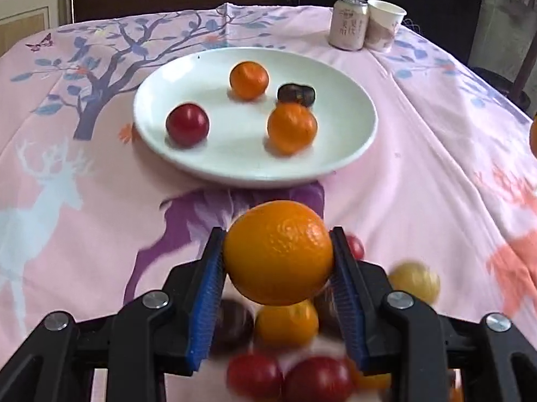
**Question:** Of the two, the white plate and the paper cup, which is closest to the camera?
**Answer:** the white plate

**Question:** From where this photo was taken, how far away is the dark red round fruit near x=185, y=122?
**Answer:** 295 mm

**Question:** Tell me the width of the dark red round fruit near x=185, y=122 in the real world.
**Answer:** 40 mm

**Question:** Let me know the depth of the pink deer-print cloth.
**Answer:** 240 mm

